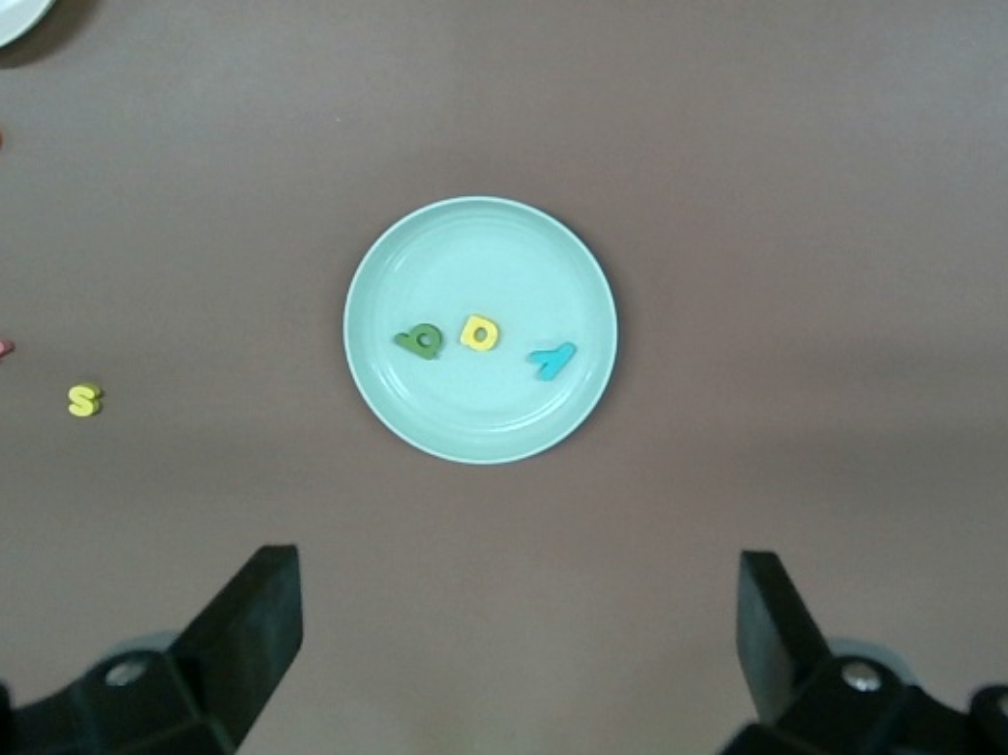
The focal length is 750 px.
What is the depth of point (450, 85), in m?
0.54
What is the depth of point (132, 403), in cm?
58.1
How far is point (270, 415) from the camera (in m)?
0.58
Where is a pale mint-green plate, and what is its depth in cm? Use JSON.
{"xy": [490, 259], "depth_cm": 55.0}
